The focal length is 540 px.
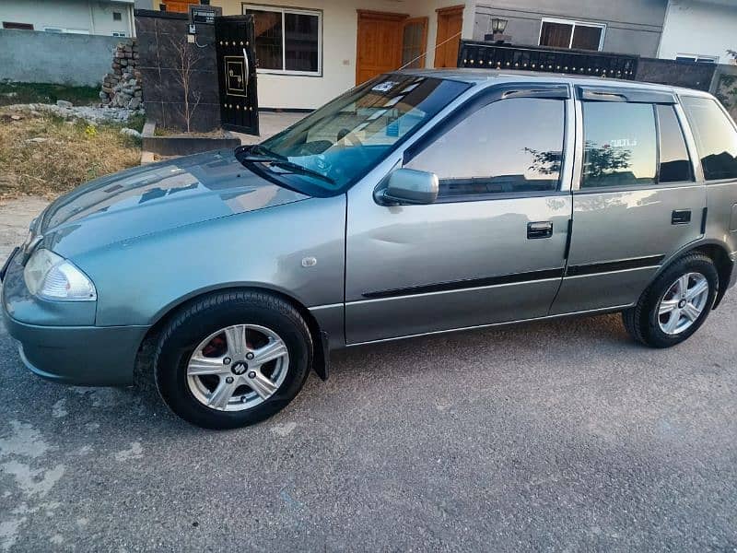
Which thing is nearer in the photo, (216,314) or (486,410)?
(216,314)

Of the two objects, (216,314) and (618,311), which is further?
(618,311)

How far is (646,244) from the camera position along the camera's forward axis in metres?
3.44

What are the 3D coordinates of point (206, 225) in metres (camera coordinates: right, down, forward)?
(-0.76, -0.24, 2.52)

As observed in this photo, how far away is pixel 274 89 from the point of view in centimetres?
1314

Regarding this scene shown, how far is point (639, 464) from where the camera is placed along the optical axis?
2.70 meters

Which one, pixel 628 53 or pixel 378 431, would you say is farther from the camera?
pixel 628 53

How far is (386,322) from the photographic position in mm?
2945

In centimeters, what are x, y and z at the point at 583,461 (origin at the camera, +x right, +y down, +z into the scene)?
(108, 92, 269)

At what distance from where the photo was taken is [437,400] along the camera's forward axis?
3.11m

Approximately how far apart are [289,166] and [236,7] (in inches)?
419

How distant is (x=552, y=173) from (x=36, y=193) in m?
6.00

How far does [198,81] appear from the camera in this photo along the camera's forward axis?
8.98 meters

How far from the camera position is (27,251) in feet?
9.00

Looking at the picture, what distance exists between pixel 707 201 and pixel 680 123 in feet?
1.81

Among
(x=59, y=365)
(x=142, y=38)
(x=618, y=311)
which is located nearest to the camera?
(x=59, y=365)

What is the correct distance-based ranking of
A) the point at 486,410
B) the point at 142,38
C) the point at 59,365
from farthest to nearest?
1. the point at 142,38
2. the point at 486,410
3. the point at 59,365

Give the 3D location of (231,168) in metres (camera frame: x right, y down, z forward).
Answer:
(-0.84, -0.66, 3.29)

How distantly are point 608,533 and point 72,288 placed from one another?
254 cm

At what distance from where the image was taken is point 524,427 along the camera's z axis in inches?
115

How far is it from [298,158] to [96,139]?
6043 mm

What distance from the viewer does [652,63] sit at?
12000 mm

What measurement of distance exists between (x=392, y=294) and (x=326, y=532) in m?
1.20
